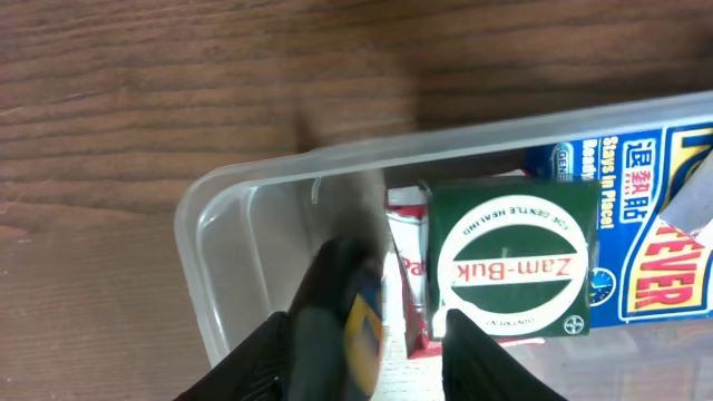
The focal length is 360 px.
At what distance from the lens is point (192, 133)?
0.642ft

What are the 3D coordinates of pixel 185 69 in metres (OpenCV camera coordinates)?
(-0.090, -0.068, 0.186)

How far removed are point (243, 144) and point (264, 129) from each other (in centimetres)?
1.5

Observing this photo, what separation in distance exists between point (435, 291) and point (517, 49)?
12.4 centimetres

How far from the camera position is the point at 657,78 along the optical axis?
17.4 centimetres

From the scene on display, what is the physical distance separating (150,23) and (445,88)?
0.499ft

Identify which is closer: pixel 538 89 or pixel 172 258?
pixel 538 89

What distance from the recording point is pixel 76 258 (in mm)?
222

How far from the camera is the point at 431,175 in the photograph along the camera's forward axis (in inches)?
7.57

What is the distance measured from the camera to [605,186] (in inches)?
6.19

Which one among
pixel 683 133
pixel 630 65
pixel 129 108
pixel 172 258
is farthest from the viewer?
pixel 172 258

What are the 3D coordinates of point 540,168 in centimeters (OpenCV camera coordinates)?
(8.2, -1.5, 16.4)

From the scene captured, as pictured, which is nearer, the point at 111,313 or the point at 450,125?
the point at 450,125

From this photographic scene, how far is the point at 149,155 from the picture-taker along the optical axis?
0.657ft

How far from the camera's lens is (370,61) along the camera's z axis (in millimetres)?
180

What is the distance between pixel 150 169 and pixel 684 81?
27.9cm

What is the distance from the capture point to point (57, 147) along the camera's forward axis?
20.2 cm
